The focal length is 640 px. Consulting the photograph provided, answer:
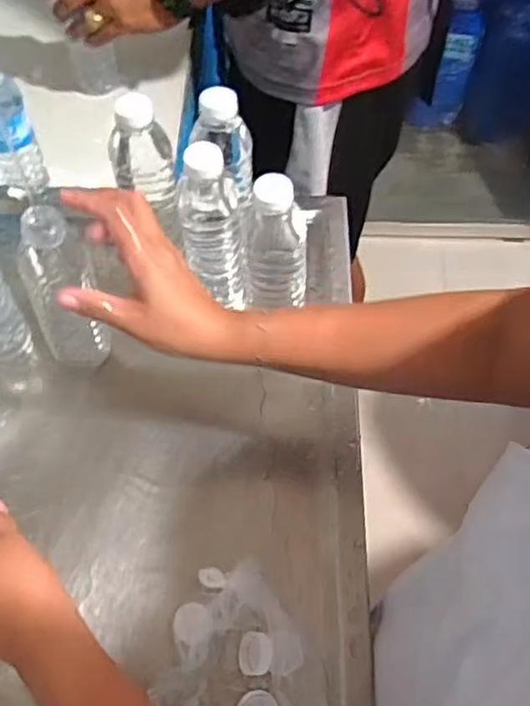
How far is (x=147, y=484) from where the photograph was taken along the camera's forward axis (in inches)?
22.37

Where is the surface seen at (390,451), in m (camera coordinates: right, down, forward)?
(0.288, 0.231, 1.435)

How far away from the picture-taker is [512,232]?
1.921 m

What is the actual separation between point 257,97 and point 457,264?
1194 millimetres

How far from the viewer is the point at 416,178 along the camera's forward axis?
7.285ft

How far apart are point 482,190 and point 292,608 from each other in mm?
2073

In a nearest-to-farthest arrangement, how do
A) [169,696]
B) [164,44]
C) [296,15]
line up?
[169,696] → [296,15] → [164,44]

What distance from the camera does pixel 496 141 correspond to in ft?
7.534

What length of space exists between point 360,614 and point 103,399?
0.322 metres

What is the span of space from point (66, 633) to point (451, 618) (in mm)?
221

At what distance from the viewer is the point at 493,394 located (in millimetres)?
483

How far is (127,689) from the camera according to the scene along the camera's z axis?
34.3 centimetres

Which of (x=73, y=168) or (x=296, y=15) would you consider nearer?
(x=296, y=15)

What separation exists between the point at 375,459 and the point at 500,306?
102.4 centimetres

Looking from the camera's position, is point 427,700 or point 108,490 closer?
point 427,700

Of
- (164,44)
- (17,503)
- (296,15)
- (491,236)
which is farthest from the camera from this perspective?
(491,236)

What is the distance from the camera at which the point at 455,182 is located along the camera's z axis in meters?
2.252

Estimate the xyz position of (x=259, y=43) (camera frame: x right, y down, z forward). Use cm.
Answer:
(-0.4, -38.5, 87.7)

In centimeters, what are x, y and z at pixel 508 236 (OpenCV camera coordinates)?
(72.5, -33.3, 192.8)

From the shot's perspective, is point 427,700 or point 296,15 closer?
point 427,700

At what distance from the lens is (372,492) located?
55.60 inches

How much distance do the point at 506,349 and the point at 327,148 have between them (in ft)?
1.842

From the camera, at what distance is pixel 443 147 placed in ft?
7.451
